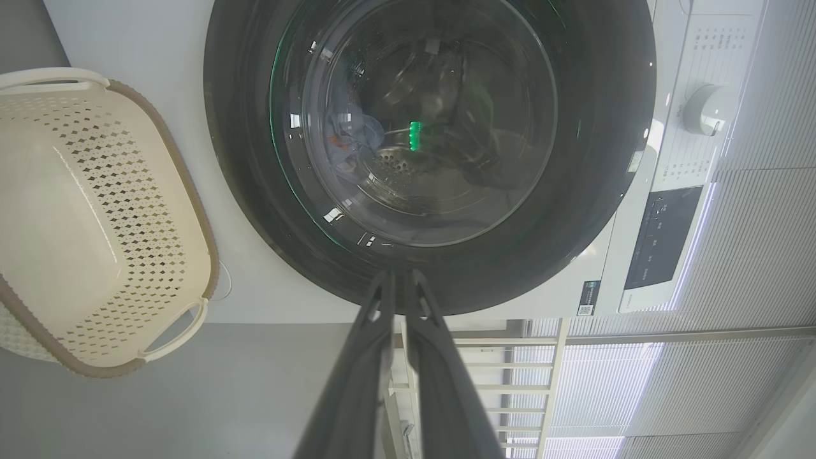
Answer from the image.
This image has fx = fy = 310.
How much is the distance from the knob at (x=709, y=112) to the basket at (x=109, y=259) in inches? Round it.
33
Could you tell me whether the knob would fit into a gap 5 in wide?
yes
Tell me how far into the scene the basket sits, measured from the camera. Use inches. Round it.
17
